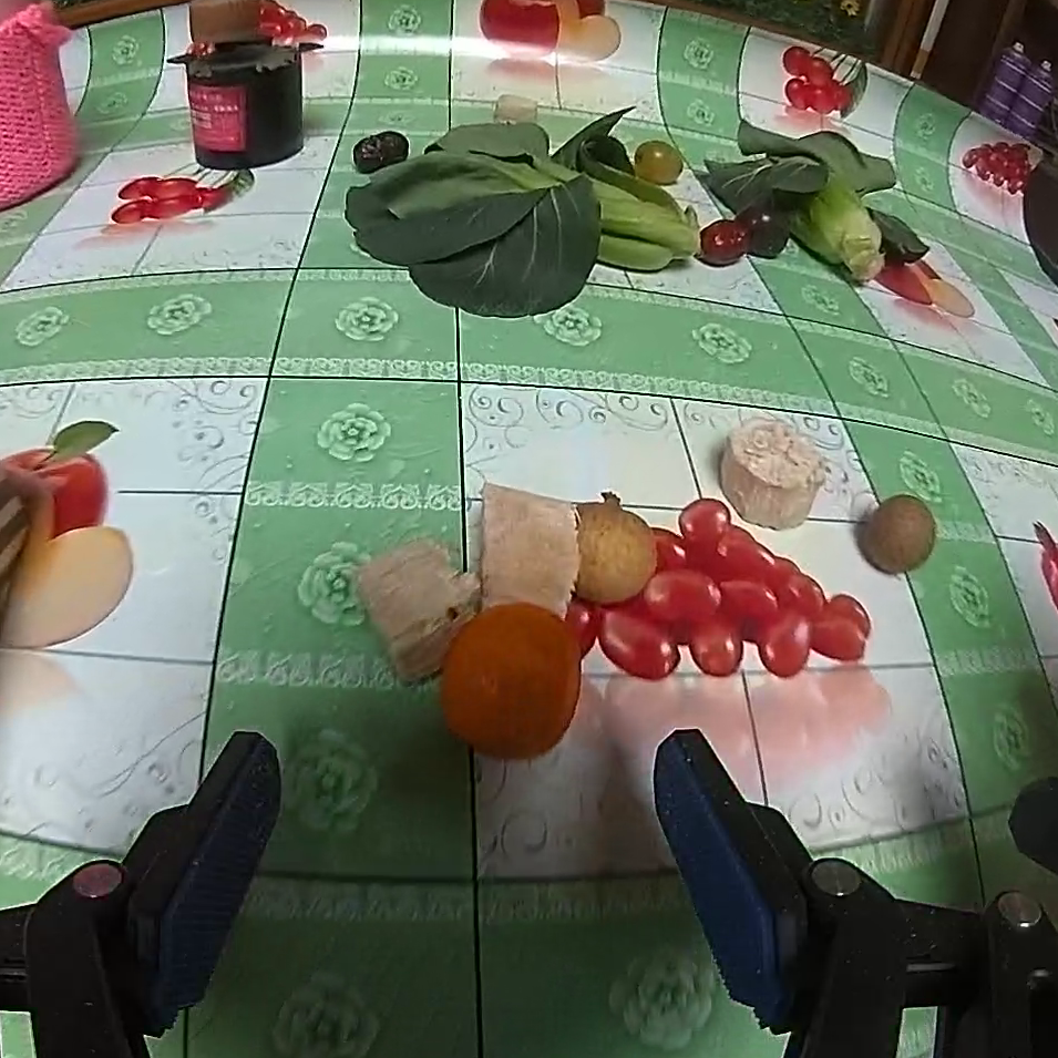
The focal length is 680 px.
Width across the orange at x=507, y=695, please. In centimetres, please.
2.6 cm
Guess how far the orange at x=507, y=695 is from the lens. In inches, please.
4.9 in
